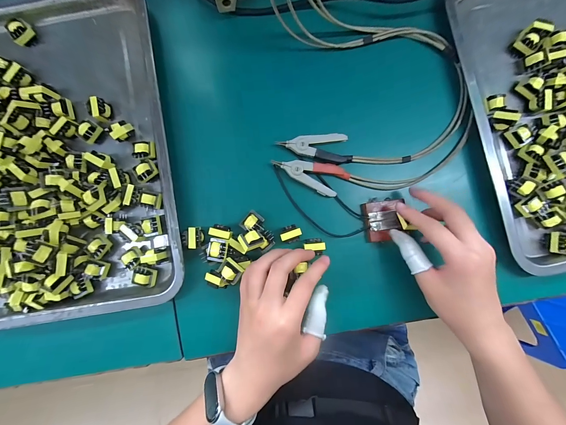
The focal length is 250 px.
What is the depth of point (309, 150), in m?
0.302
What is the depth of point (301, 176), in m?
0.300
